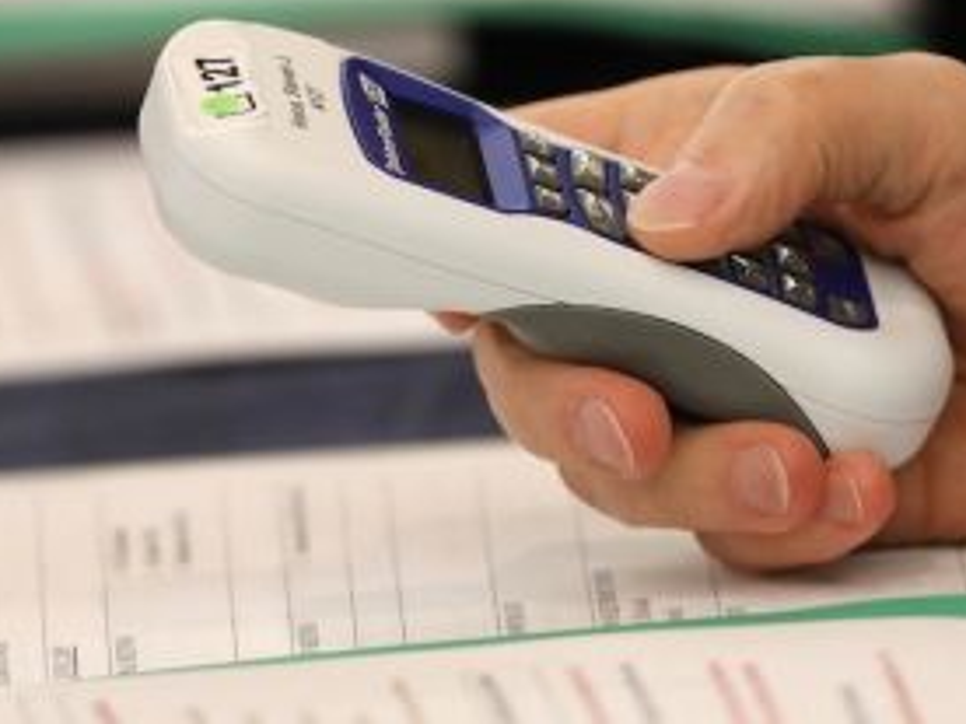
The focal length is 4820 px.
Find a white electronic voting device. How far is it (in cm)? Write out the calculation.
Pixel: (519, 239)
Edges: (148, 99), (946, 393)
Span in pixels = √((946 - 148)² + (393 - 99)²) = 850 px
Real span ≈ 14.0 cm
Depth = focal length × real span / span in pixels = 4820 × 14.0 / 850 = 79.4 cm
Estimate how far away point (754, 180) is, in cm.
79.3
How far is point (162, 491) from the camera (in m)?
0.868
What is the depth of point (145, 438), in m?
0.901
